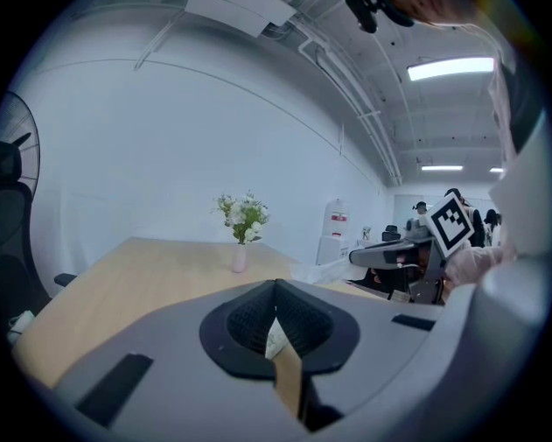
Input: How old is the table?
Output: The photo can't show how old the table is.
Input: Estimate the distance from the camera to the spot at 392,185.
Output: 3.80 metres.
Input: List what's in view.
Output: Table, vase of flowers, office chair, black-and-white marker, ceiling lights, pipes, people, gripper
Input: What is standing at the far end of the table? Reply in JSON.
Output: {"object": "vase of flowers"}
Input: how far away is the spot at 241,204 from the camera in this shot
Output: Close to 0.46 metres.
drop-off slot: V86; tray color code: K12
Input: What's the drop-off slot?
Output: The drop-off slot is V86.
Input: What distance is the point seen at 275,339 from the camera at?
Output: Its depth is about 0.19 metres.
